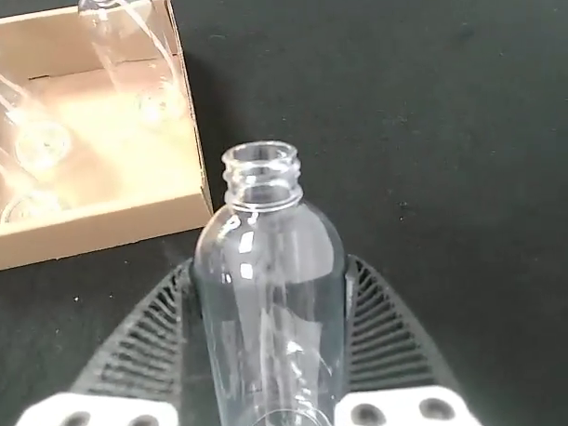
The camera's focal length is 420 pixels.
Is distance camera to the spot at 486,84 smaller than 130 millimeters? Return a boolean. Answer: false
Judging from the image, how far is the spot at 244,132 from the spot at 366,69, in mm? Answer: about 106 millimeters
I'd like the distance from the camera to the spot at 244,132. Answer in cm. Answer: about 30.1 centimeters
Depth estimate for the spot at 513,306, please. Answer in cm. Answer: about 25.2 centimeters
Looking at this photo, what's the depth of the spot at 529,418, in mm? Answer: about 230 millimeters
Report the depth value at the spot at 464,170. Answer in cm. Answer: about 28.5 centimeters
